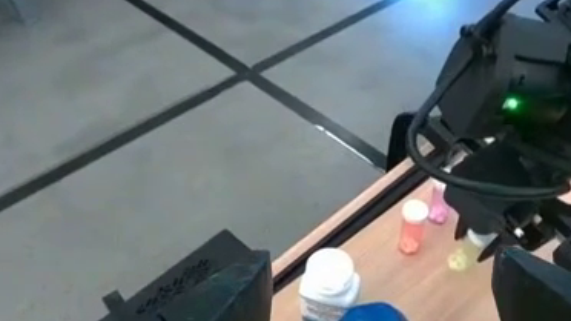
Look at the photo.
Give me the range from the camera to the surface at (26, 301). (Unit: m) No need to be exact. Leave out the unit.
1.5
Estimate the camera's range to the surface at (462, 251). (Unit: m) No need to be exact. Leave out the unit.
0.5
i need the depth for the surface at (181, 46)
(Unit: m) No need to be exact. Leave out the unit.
2.6
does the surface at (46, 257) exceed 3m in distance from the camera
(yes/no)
no
